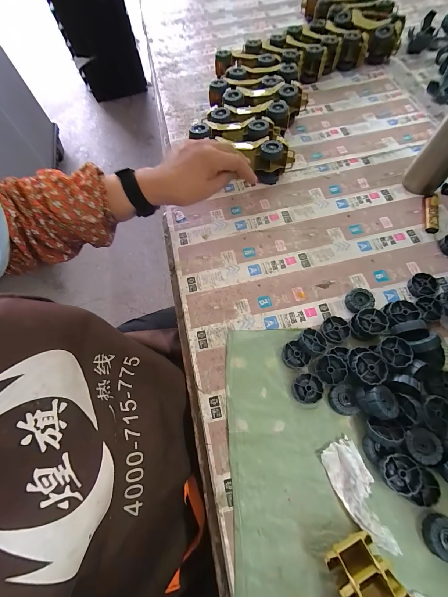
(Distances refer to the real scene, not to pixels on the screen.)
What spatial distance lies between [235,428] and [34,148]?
172.2 centimetres

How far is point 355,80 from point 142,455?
944 millimetres

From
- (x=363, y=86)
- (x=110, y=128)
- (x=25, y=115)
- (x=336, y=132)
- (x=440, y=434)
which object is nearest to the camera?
(x=440, y=434)

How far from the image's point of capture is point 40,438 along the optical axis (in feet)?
0.624

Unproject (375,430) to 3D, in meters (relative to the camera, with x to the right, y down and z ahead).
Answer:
(0.179, 0.156, 0.287)

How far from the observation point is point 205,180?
0.366 metres

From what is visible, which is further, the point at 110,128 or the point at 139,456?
the point at 110,128

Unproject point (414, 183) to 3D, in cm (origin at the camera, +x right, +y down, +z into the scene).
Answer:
(34.3, -20.6, 45.8)

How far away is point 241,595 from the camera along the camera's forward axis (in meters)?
0.246

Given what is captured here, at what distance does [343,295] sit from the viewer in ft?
1.279

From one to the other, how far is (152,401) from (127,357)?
0.222 feet

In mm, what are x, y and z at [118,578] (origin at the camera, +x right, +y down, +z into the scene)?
(-107, 285, 242)

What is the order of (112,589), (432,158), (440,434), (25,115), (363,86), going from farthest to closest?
1. (25,115)
2. (363,86)
3. (432,158)
4. (440,434)
5. (112,589)

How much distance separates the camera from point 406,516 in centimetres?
27.0

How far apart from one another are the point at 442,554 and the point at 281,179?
572 millimetres

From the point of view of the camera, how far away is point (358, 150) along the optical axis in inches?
20.66

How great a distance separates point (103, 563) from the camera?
229mm

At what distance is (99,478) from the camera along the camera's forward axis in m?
0.209

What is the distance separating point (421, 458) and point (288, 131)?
0.630 meters

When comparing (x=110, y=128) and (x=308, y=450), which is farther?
(x=110, y=128)

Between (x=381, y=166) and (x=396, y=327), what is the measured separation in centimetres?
34.8

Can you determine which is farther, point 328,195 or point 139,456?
point 328,195

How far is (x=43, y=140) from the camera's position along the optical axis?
4.569 ft
